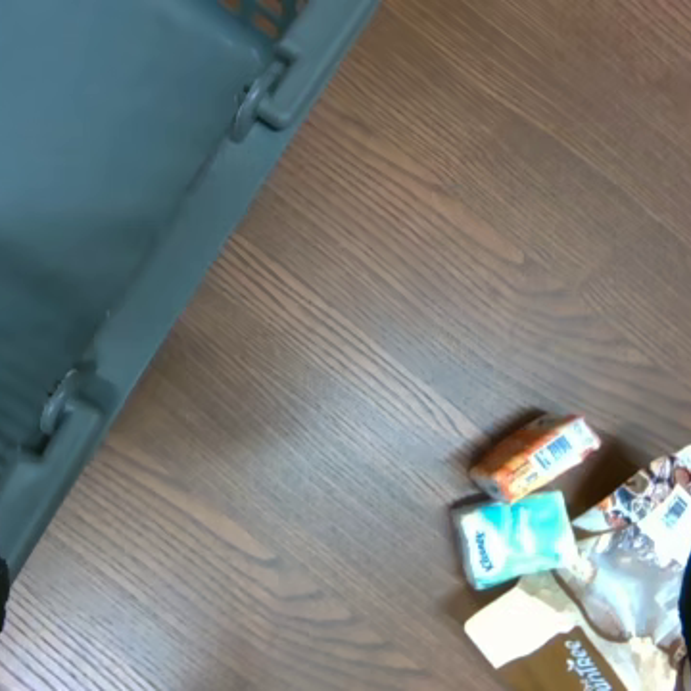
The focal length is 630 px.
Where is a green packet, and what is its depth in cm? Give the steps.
Location: (515, 536)
Opposite edges: (460, 551), (568, 524)
Span in the image = √((568 - 460)² + (551 - 524)²) = 111 px
True span ≈ 7.7 cm
Depth = focal length · true span / span in the image = 630 · 7.7 / 111 = 43.7 cm
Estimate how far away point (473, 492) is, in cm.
45.4
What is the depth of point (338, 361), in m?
0.45
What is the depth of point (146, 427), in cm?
43.5
